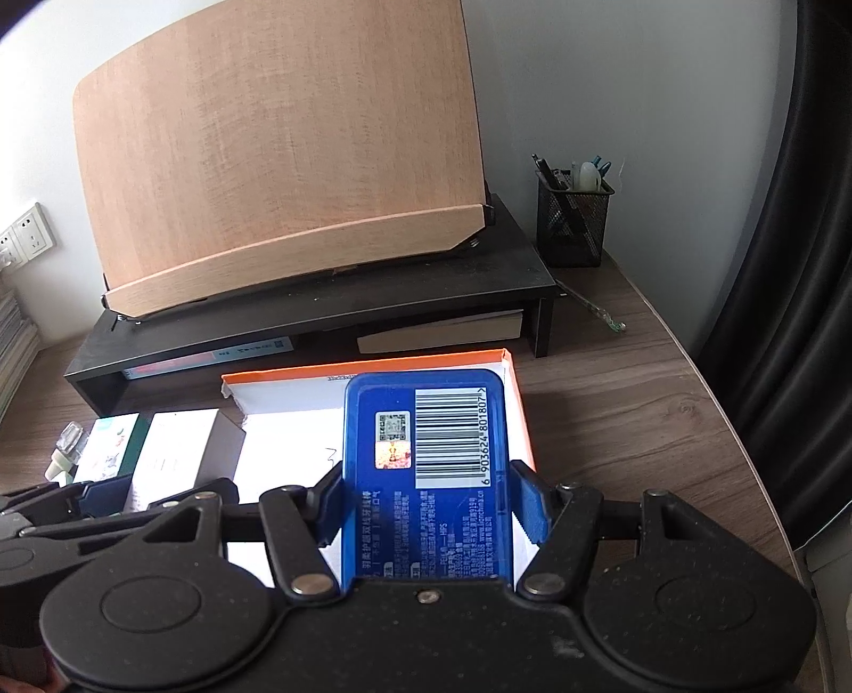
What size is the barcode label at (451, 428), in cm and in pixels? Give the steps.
Actual size ≈ 3.1 cm
Opposite edges: (450, 388), (453, 487)
Size in the image = √((453 - 450)² + (487 - 388)²) = 99 px
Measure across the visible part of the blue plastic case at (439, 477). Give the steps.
Actual size ≈ 5.0 cm
Opposite edges: (343, 480), (506, 476)
Size in the image = √((506 - 343)² + (480 - 476)²) = 163 px
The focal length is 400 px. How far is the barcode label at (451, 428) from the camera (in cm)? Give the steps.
Depth = focal length · actual size / size in the image = 400 · 3.1 / 99 = 12.5 cm
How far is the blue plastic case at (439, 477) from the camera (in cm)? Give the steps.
Depth = focal length · actual size / size in the image = 400 · 5.0 / 163 = 12.3 cm
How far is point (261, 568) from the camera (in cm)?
22.9
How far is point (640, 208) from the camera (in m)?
0.473
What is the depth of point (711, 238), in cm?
51.0
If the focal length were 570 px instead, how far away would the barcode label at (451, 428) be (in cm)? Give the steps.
Depth = focal length · actual size / size in the image = 570 · 3.1 / 99 = 17.8 cm
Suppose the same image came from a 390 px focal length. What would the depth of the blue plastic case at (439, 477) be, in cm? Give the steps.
Depth = focal length · actual size / size in the image = 390 · 5.0 / 163 = 12.0 cm
